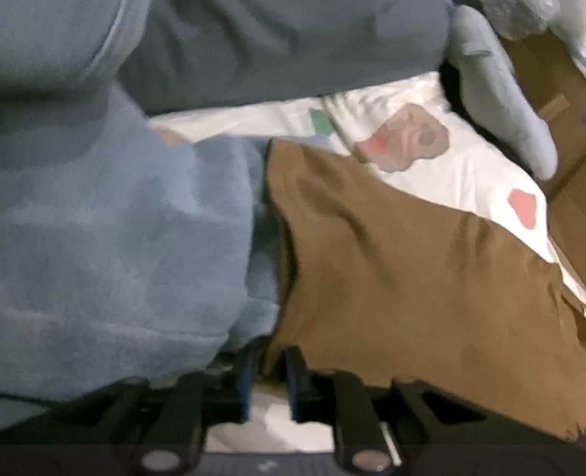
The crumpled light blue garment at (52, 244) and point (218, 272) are 65 mm apart.
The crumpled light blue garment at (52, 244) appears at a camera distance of 98 mm.
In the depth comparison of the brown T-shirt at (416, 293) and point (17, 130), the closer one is point (17, 130).
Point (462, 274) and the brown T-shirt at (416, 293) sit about 68 mm from each other.
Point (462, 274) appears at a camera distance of 258 mm.
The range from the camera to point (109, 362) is 87 mm.
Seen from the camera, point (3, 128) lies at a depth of 92 mm.
